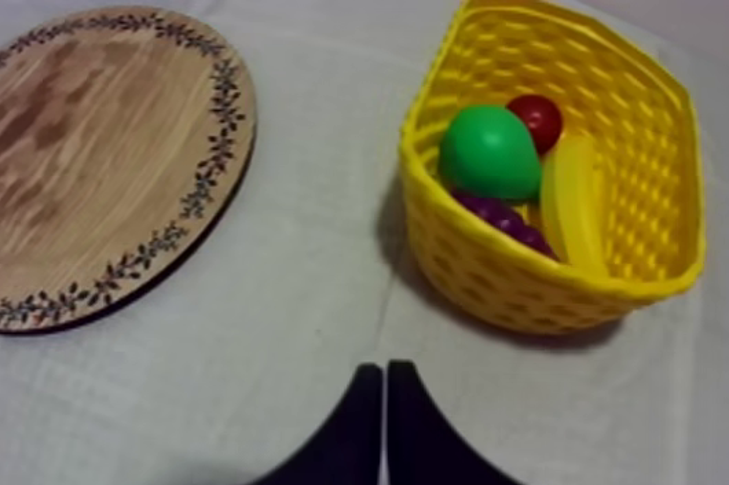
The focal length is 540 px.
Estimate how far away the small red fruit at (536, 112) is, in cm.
38.8
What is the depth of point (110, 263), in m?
0.29
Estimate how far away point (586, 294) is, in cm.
24.3
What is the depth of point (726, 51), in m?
0.52
